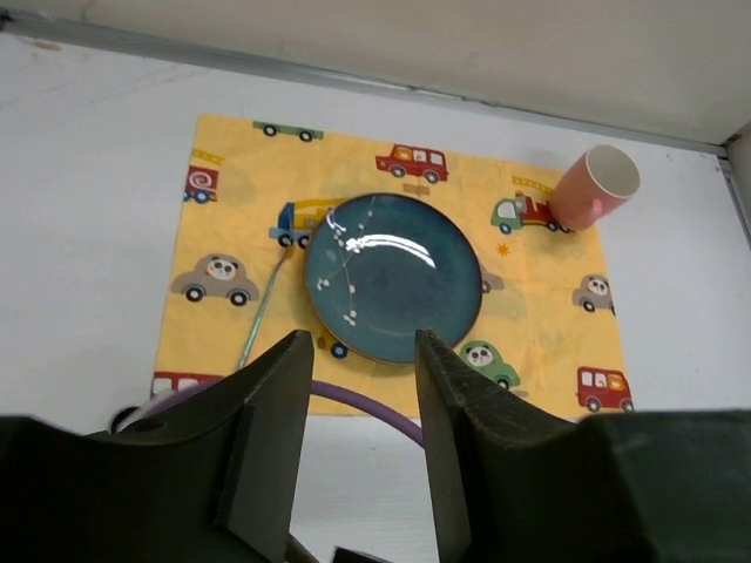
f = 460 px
**Question:** What's the distance from my viewpoint to the placemat located at (264, 181)?
**Answer:** approximately 56.0 cm

**Question:** What's the cup located at (603, 178)'s width?
**Answer:** approximately 7.7 cm

**Question:** What distance is the cup located at (603, 178) from the camera at?
**Answer:** approximately 61.0 cm

**Question:** From this vantage point, how far off is the dark teal plate located at (392, 270)?
**Answer:** approximately 55.1 cm

